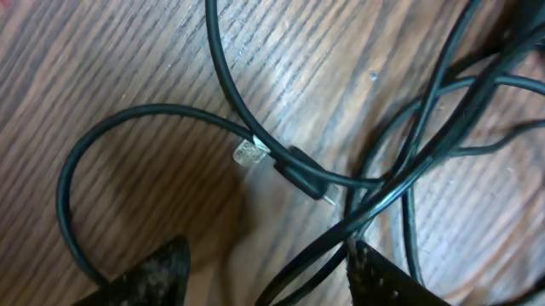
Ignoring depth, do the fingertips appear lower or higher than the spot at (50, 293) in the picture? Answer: higher
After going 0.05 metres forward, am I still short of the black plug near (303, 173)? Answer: no
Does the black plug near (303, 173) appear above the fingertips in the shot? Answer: yes
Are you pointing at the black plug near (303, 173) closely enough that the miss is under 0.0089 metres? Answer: no
